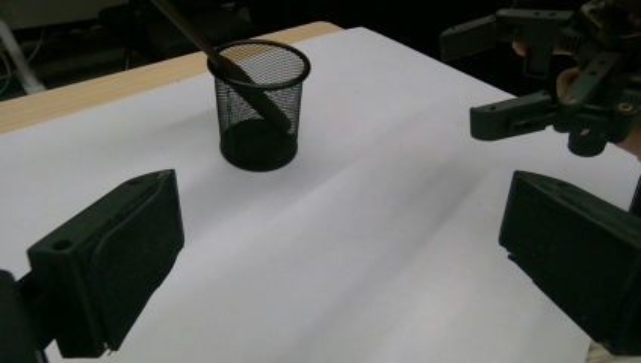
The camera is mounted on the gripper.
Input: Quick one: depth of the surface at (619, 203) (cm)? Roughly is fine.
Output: The depth is 37 cm.
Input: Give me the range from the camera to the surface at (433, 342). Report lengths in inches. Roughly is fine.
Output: Approximately 9 in.
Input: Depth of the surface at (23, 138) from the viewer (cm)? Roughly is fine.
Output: I'd say 32 cm.
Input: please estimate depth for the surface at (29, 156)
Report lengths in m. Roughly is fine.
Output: Close to 0.31 m.
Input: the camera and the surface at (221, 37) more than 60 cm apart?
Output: yes
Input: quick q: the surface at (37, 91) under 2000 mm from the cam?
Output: yes
